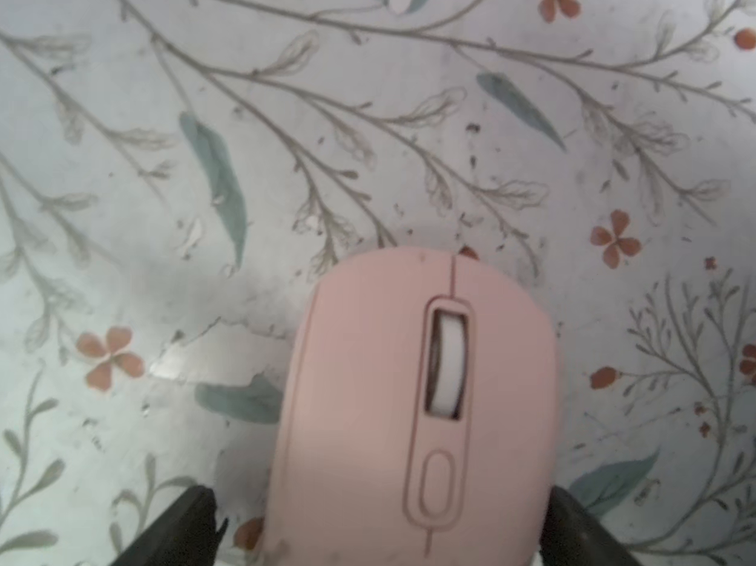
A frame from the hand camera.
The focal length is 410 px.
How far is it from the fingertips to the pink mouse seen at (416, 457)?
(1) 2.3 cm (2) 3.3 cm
2

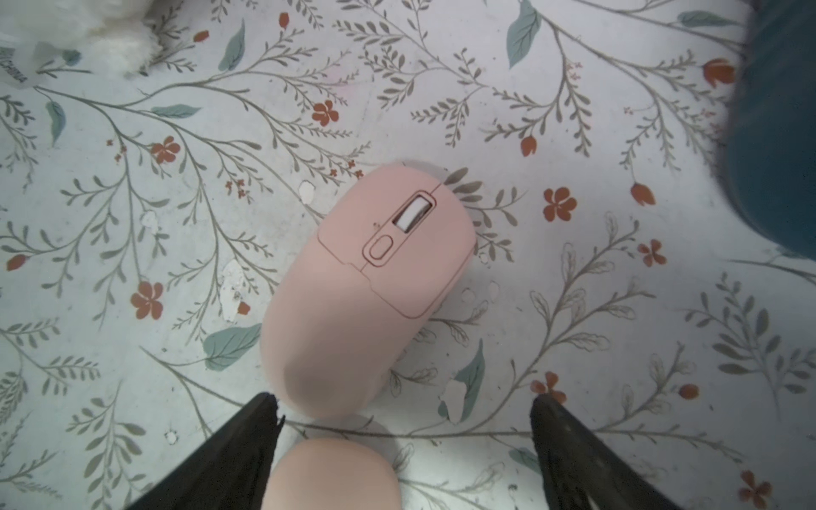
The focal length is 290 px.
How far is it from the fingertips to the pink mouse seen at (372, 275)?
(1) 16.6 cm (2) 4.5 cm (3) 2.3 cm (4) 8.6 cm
2

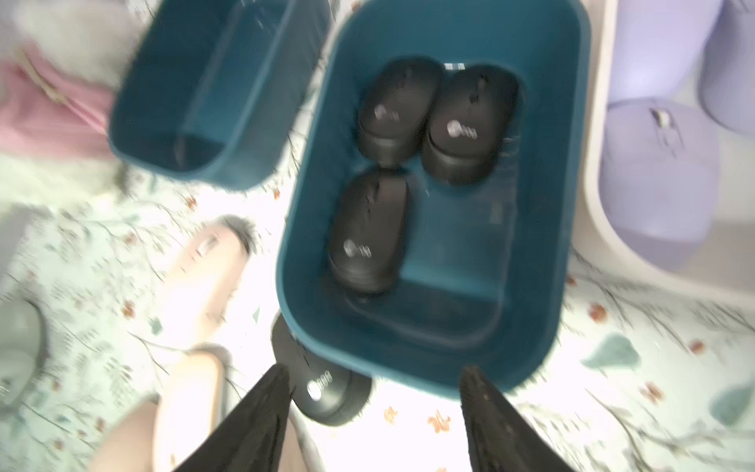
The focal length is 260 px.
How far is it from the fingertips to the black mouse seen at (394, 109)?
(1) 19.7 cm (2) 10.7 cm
1

